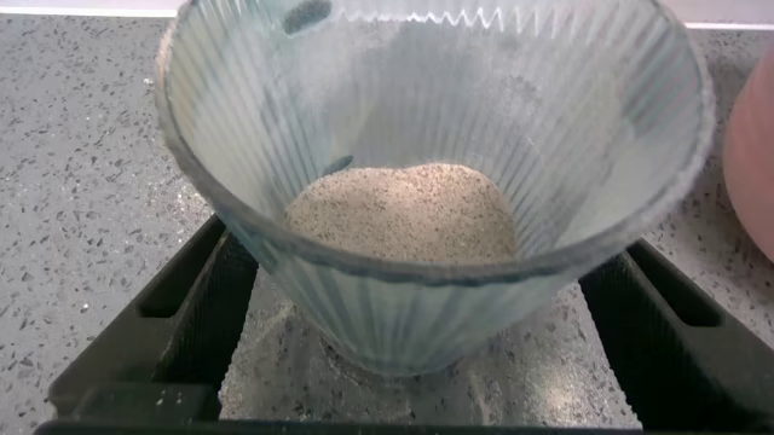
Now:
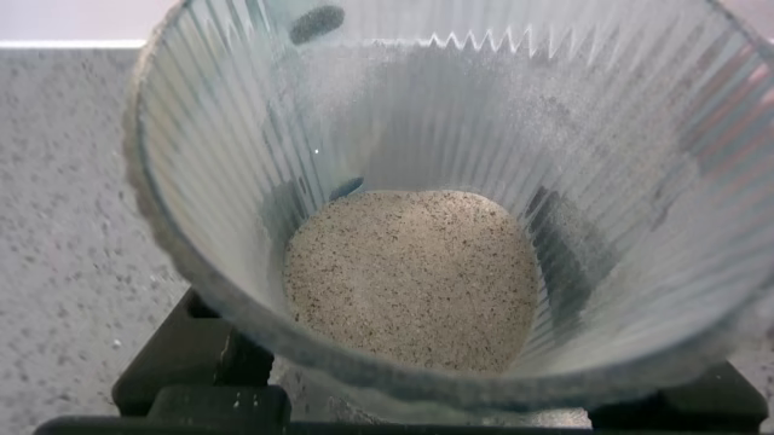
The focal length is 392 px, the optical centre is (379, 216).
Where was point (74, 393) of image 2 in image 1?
[37, 358]
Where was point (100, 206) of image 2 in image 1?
[72, 170]
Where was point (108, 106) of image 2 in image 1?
[82, 73]
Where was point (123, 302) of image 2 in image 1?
[94, 266]
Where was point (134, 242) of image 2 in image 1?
[108, 206]
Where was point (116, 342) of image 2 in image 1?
[85, 306]
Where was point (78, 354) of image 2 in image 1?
[44, 320]
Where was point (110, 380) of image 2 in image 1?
[78, 344]
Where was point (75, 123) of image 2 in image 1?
[46, 89]
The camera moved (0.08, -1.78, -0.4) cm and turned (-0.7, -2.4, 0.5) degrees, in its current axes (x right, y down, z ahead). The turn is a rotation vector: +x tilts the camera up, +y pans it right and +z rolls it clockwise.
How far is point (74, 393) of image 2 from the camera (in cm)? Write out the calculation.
In image 1: (37, 358)
Lens distortion: small
With the camera's turn undone = (37, 358) rotated by (0.7, 2.4, -0.5) degrees = (67, 351)
Parallax in y = 351 - 393 = -42 px
Pixels from centre = 351 - 216 = 135 px
Depth = (focal length × move down - pixels from centre × move ahead) / parallax = (392 × (-1.78) - 135 × (-0.4)) / (-42) = (-697.76 - (-54)) / (-42) = -643.76 / (-42) = 15.3 cm
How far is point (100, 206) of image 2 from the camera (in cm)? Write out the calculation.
In image 1: (72, 170)
Lens distortion: small
With the camera's turn undone = (72, 170) rotated by (0.7, 2.4, -0.5) degrees = (97, 169)
Parallax in y = 169 - 206 = -37 px
Pixels from centre = 169 - 216 = -47 px
Depth = (focal length × move down - pixels from centre × move ahead) / parallax = (392 × (-1.78) - (-47) × (-0.4)) / (-37) = (-697.76 - 18.8) / (-37) = -716.56 / (-37) = 19.4 cm
